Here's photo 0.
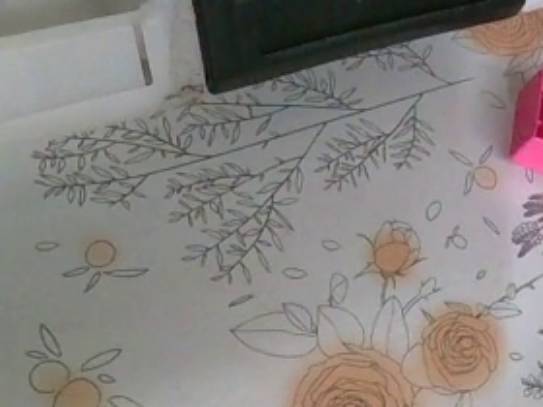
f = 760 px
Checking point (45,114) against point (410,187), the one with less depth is point (45,114).
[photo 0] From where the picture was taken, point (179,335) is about 22.8 centimeters away.
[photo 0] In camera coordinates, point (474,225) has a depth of 25.8 centimeters.
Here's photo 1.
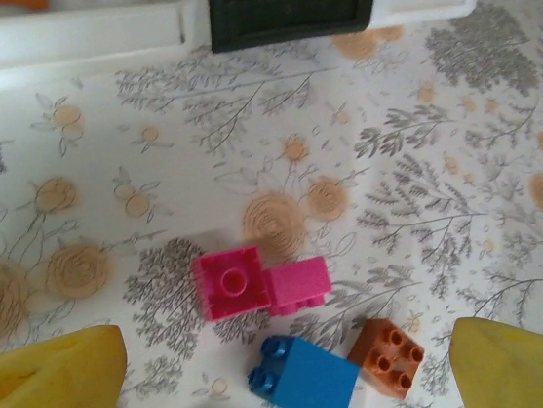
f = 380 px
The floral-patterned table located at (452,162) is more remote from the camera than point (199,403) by 10.9 centimeters.
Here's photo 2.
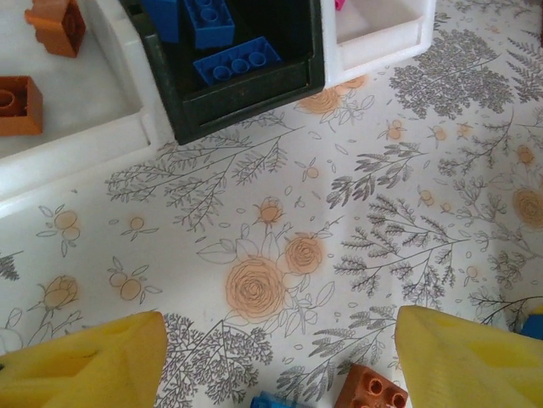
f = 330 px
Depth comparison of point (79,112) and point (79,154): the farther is point (79,112).
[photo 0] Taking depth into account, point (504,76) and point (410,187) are 6.7 centimeters apart.
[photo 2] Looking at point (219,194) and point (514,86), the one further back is point (514,86).
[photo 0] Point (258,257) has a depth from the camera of 24.1 centimeters.
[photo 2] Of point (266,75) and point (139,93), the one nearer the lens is point (139,93).
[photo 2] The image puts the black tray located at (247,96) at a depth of 22.3 centimeters.
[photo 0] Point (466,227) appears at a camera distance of 25.8 centimeters.
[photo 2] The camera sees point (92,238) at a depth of 20.8 centimeters.
